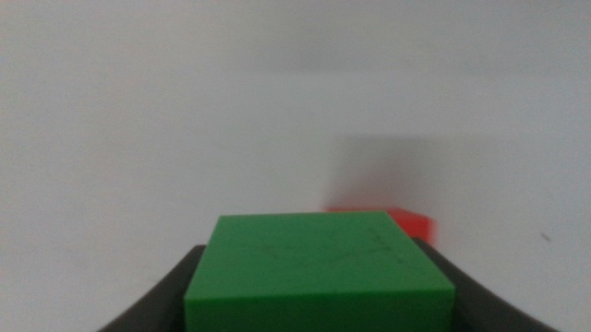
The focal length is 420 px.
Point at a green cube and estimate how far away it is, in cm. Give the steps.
Position in the image: (310, 272)
Endpoints: (196, 272), (440, 272)
Size in pixels = 440 - 196 = 244 px
True size: about 5.4 cm
Distance = focal length * true size / size in pixels = 420 * 5.4 / 244 = 9.3 cm
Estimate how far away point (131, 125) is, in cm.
24.7
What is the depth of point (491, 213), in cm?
26.3
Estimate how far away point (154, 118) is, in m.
0.248
